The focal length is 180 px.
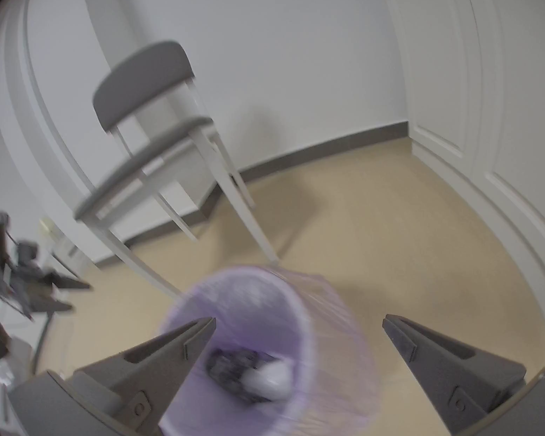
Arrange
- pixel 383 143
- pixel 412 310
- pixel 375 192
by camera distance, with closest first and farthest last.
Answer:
pixel 412 310, pixel 375 192, pixel 383 143

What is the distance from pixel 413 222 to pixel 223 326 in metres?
0.540

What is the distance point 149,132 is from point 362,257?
946 mm

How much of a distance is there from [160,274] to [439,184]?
1209 millimetres

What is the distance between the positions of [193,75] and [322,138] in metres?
0.651

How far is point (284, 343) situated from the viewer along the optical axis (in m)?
0.240

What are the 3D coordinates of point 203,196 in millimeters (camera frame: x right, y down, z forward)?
(-367, -117, 947)

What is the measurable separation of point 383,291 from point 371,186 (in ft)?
1.385

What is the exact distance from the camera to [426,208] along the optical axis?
43.4 centimetres

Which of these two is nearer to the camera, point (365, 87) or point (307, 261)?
point (307, 261)

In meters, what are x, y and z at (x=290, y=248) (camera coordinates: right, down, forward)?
(0.056, 0.095, 0.562)

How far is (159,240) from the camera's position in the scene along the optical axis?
105.5 centimetres

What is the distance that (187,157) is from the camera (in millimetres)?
339

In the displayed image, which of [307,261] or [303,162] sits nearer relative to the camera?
[307,261]

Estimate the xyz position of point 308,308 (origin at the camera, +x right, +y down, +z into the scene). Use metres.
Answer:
(0.035, 0.091, 0.168)

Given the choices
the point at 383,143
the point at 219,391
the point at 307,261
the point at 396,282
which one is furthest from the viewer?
the point at 383,143

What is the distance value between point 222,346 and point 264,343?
3.37 inches

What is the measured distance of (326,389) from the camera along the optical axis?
113mm

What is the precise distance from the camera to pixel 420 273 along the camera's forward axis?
32.1 cm

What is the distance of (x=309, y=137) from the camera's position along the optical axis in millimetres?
887

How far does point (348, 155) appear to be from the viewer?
0.870 m

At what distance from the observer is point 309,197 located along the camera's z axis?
725 millimetres

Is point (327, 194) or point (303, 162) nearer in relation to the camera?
point (327, 194)
